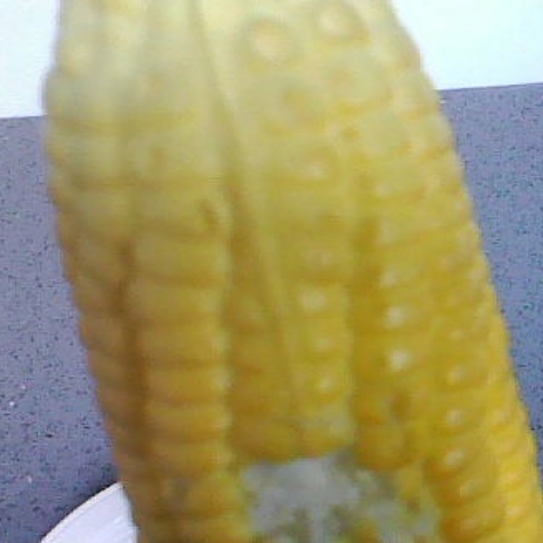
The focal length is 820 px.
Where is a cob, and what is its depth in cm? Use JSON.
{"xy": [296, 336], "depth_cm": 7.9}
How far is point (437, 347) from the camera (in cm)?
8.4
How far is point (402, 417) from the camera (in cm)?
8.4
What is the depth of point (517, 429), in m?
0.094
